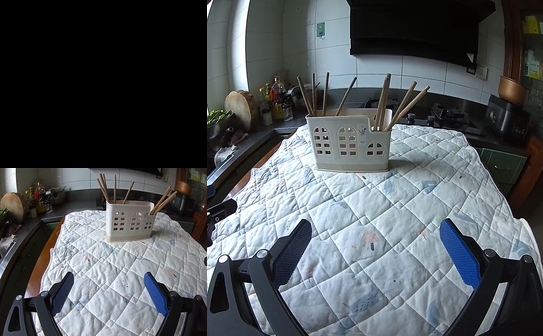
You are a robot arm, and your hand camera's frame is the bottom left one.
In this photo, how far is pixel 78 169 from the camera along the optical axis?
0.810 meters

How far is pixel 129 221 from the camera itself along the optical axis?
0.326m

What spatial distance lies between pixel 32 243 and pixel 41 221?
0.213 metres

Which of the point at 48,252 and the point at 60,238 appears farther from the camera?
the point at 60,238

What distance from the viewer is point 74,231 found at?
0.443 meters

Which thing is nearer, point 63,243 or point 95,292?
point 95,292

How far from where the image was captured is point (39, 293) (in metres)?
0.221

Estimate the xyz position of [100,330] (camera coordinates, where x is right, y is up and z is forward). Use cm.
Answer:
(-0.9, -16.0, 16.0)

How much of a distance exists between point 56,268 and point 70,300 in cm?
11.5

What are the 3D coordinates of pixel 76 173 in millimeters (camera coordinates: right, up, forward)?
(-322, 867, 840)

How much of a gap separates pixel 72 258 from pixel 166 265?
0.309m

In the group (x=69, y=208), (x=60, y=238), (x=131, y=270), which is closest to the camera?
(x=131, y=270)

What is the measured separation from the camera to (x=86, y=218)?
21.59 inches

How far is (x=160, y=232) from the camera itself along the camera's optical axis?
17.45 inches

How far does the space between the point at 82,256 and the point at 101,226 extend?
21.2cm

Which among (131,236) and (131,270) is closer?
(131,270)

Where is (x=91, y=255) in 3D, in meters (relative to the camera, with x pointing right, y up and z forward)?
(-0.040, -0.013, 0.323)

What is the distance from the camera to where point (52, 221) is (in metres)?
0.686

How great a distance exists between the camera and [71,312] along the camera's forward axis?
0.611 feet

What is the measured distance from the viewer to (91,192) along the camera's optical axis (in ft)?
3.283

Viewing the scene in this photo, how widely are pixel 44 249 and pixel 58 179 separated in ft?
3.272

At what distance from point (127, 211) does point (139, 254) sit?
14.7 centimetres

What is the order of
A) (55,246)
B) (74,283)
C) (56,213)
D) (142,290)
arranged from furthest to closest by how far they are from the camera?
(56,213) → (55,246) → (74,283) → (142,290)
